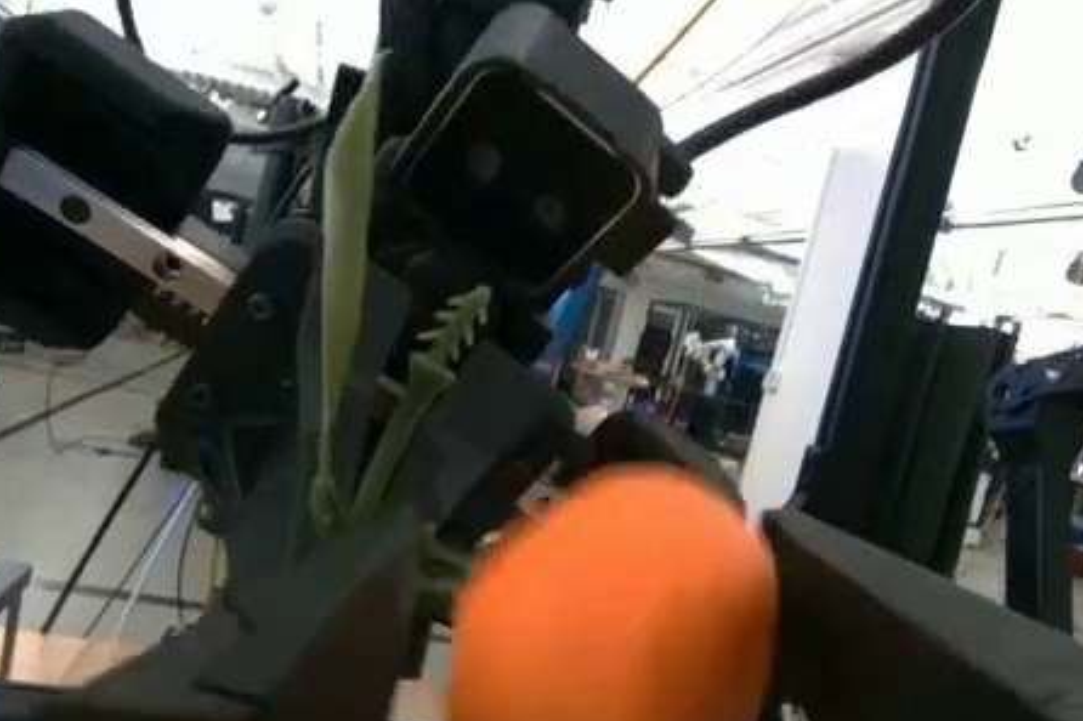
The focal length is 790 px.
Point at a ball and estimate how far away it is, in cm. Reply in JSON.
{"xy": [613, 637], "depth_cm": 8.2}
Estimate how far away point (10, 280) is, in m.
0.162
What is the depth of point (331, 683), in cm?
7.3
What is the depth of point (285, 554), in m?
0.127
